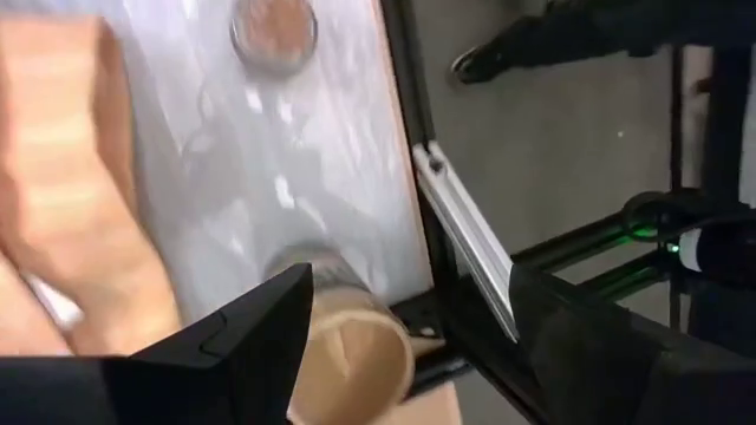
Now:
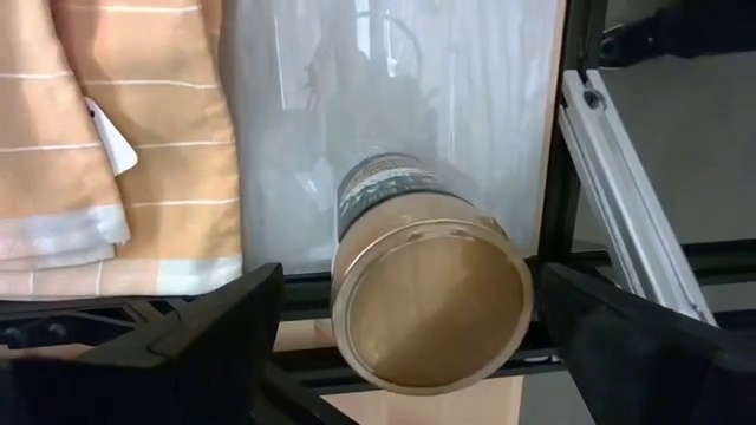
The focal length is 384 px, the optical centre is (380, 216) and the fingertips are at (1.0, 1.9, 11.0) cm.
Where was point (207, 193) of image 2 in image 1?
[150, 320]
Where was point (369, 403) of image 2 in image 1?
out of view
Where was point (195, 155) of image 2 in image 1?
[132, 290]
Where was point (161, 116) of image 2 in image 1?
[92, 263]
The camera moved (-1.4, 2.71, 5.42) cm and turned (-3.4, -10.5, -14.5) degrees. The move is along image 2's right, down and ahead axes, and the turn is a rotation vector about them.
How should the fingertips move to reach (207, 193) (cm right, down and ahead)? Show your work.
Match in image 1: (150, 320)
Lens distortion: small
Without the rotation = (150, 320) rotated by (3.4, 10.5, 14.5) degrees = (225, 242)
Parallax in y = 242 − 193 = 49 px
Pixels from centre = 242 − 216 = 26 px
Depth = (focal length × move down − pixels from centre × move ahead) ÷ parallax = (384 × 2.71 − 26 × 5.42) ÷ 49 = (1040.64 − 140.92) ÷ 49 = 899.72 ÷ 49 = 18.4 cm
Right of the camera = (x − centre x) × depth ÷ focal length = (207 − 380) × 18.4 ÷ 384 = -8.3 cm
Down from the camera = (y − centre y) × depth ÷ focal length = (193 − 216) × 18.4 ÷ 384 = -1.1 cm
From the fingertips = (right, down, depth) − fingertips = (-8.3, -1.1, 18.4) − (1.0, 1.9, 11.0) = (-9.3, -3.0, 7.4) cm
Between the fingers? no
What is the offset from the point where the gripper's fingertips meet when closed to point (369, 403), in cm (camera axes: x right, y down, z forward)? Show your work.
Match in image 1: out of view, so can't triangulate
Estimated depth ≈ 24.4 cm
Right of the camera = (x − centre x) × depth ÷ focal length = (369 − 380) × 24.4 ÷ 384 = -0.7 cm
Down from the camera = (y − centre y) × depth ÷ focal length = (403 − 216) × 24.4 ÷ 384 = 11.9 cm
From the fingertips = (right, down, depth) − fingertips = (-0.7, 11.9, 24.4) − (1.0, 1.9, 11.0) = (-1.7, 10.0, 13.4) cm
Between the fingers? no
